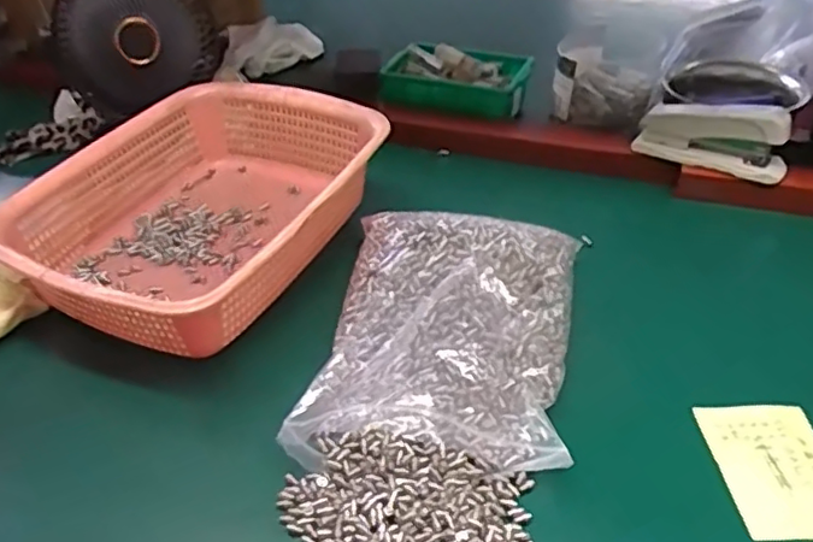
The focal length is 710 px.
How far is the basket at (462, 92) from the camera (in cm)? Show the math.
Opposite edges: (381, 69), (525, 89)
Actual size ~ 15.8 cm
Size in pixels = sqrt((525 - 381)**2 + (89 - 69)**2) = 145 px
Depth = focal length * actual size / size in pixels = 710 * 15.8 / 145 = 77.4 cm
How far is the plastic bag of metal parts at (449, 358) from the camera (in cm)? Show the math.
Opposite edges: (277, 442), (563, 442)
Actual size ~ 19.0 cm
Size in pixels = 563 - 277 = 286 px
Depth = focal length * actual size / size in pixels = 710 * 19.0 / 286 = 47.2 cm
